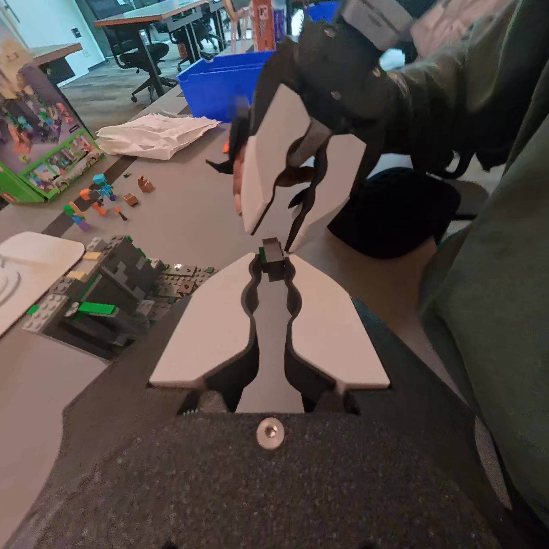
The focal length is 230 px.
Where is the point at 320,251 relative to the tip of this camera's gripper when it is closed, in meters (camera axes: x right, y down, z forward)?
(0.063, -0.021, 0.160)

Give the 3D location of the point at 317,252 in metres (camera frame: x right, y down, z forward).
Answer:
(0.057, -0.029, 0.303)

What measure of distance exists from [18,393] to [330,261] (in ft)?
1.193

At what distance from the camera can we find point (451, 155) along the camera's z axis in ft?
0.986

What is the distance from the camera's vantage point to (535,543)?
0.134 metres

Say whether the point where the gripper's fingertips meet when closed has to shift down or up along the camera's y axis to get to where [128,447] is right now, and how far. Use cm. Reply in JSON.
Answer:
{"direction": "down", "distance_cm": 4.4}

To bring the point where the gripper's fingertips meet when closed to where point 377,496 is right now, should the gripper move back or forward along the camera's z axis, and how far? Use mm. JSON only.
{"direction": "back", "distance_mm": 103}

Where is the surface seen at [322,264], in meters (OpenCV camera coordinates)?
(0.061, -0.013, 0.291)

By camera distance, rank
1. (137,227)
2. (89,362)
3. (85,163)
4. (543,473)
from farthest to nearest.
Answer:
(85,163) > (137,227) > (89,362) > (543,473)

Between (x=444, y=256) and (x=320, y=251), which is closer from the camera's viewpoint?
(x=444, y=256)

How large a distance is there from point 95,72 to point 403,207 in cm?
647.0

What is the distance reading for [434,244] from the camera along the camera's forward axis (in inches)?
11.45

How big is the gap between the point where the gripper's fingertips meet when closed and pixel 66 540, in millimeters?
123

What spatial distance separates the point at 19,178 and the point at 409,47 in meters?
1.256

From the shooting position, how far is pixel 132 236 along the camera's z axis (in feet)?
1.184

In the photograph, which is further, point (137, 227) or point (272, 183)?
point (137, 227)

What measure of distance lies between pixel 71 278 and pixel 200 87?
56.0 centimetres

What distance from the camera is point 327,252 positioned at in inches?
11.87

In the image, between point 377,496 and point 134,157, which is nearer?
point 377,496

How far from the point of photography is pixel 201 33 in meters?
3.430

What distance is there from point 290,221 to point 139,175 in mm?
351

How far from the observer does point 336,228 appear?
31.2 cm

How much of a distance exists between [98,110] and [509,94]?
432.1 cm

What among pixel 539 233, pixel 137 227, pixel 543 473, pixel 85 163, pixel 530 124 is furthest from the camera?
pixel 85 163

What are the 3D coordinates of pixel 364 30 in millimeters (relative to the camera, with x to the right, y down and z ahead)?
(58, -157, 149)

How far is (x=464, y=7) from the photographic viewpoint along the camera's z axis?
62.5 centimetres

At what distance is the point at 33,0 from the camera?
11.686 feet
